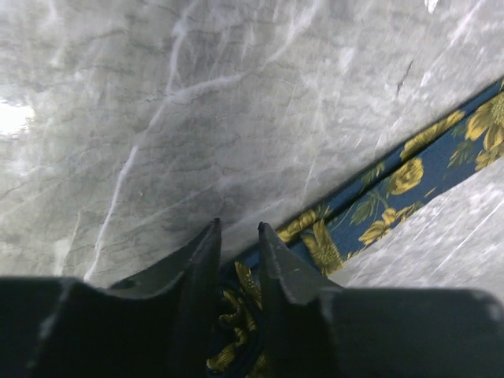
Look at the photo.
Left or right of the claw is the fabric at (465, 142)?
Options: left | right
right
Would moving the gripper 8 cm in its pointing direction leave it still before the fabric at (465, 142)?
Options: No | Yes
No
